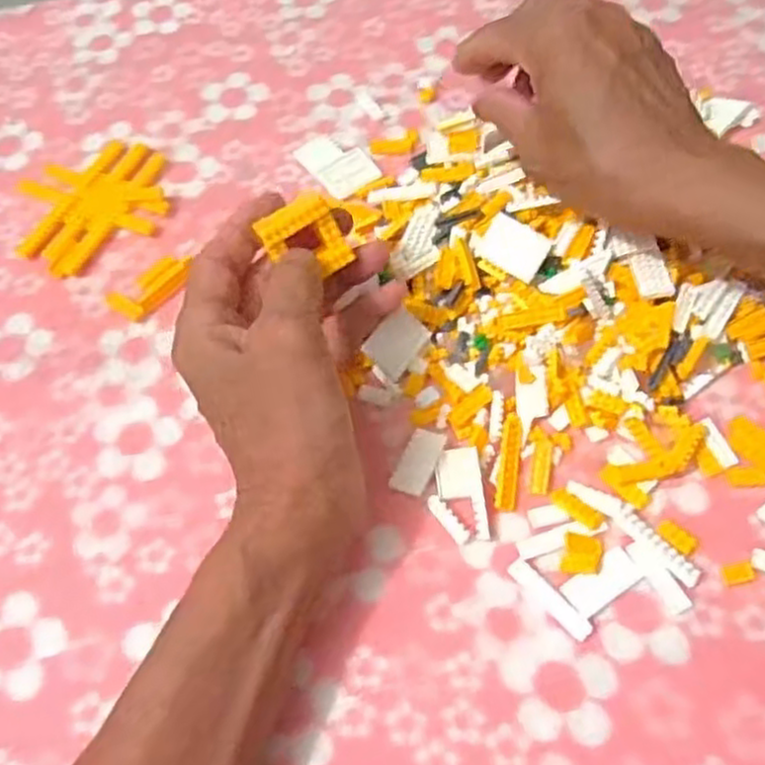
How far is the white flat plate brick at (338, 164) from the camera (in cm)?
44.9
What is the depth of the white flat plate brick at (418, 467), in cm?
34.5
